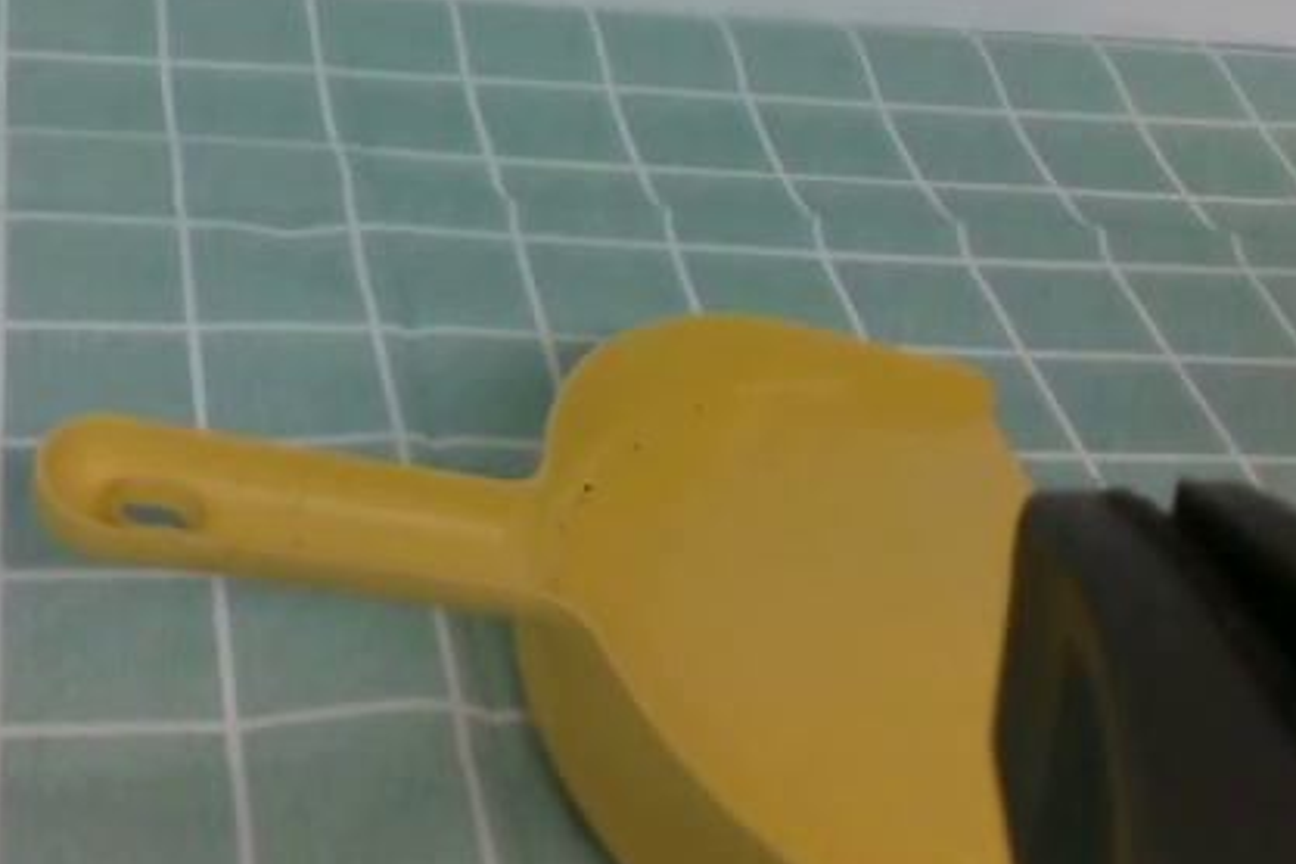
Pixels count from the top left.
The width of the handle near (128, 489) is 2.6 centimeters.
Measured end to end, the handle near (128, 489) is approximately 10.5 centimeters.
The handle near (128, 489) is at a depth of 37.4 centimeters.
